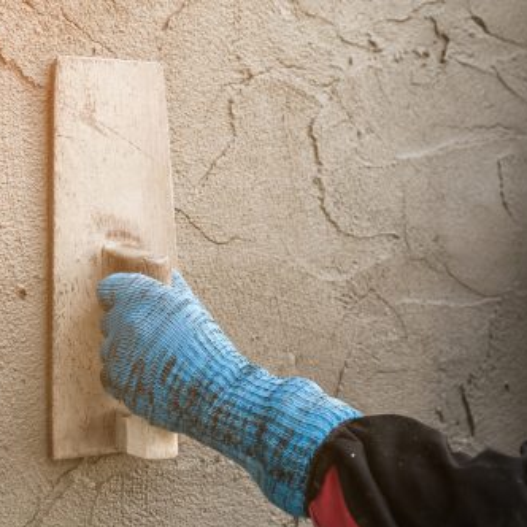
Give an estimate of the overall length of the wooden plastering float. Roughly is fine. 31 cm.
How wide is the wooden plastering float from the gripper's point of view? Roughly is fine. 9 cm.
